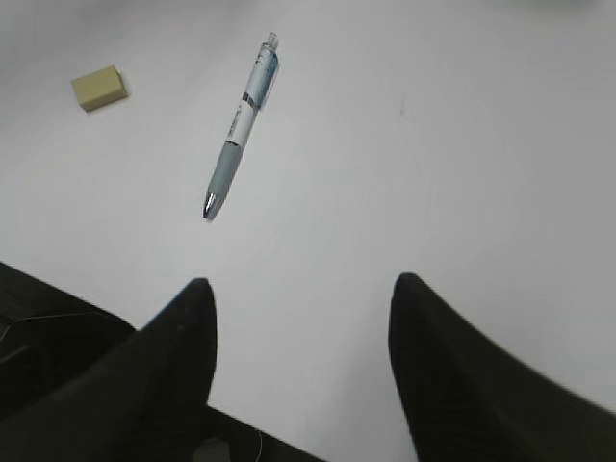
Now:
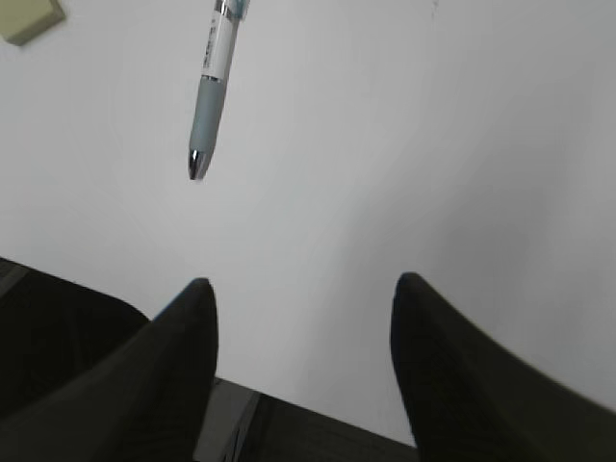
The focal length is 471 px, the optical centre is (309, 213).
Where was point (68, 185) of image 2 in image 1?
[99, 216]
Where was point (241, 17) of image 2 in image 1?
[260, 107]
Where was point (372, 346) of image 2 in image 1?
[346, 378]
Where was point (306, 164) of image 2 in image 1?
[299, 214]
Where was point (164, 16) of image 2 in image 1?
[203, 102]
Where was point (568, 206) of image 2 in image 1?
[509, 263]
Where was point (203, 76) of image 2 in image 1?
[226, 142]
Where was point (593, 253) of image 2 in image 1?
[534, 304]
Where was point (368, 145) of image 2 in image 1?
[349, 203]
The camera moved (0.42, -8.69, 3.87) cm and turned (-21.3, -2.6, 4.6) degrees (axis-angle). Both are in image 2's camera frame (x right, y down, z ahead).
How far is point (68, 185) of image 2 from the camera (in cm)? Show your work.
Same point in image 1: (99, 216)
Lens distortion: small
With the camera's turn undone = (99, 216) rotated by (21.3, 2.6, -4.6) degrees = (106, 52)
Parallax in y = 52 - 185 = -133 px
Pixels from centre = 52 - 213 = -161 px
Depth = (focal length * move down - pixels from centre * move ahead) / parallax = (471 * (-8.69) - (-161) * 3.87) / (-133) = (-4092.99 - (-623.07)) / (-133) = -3469.92 / (-133) = 26.1 cm
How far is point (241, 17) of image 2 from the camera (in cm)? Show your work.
Same point in image 1: (260, 107)
Lens distortion: small
With the camera's turn undone = (260, 107) rotated by (21.3, 2.6, -4.6) degrees = (257, -99)
Parallax in y = -99 - 17 = -116 px
Pixels from centre = -99 - 213 = -312 px
Depth = (focal length * move down - pixels from centre * move ahead) / parallax = (471 * (-8.69) - (-312) * 3.87) / (-116) = (-4092.99 - (-1207.44)) / (-116) = -2885.55 / (-116) = 24.9 cm
